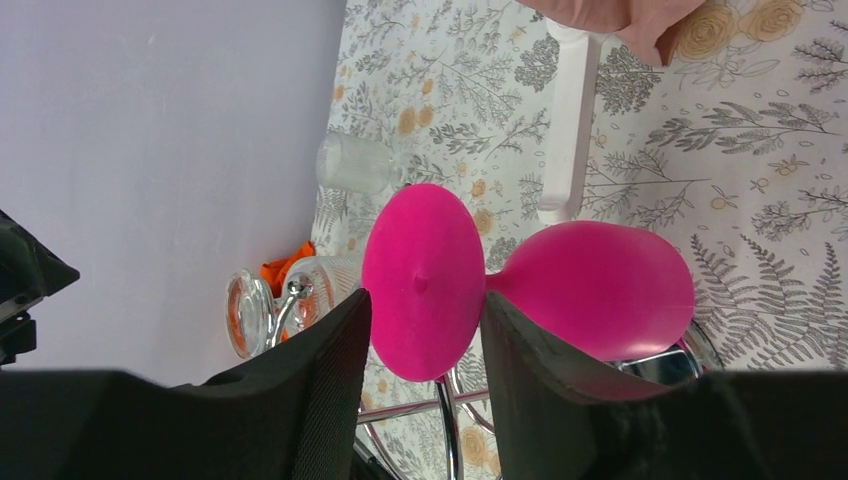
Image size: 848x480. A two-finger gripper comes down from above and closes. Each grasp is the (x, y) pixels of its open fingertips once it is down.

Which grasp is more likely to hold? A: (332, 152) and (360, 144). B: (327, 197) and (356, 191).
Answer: A

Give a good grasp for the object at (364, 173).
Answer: [[342, 193], [345, 129]]

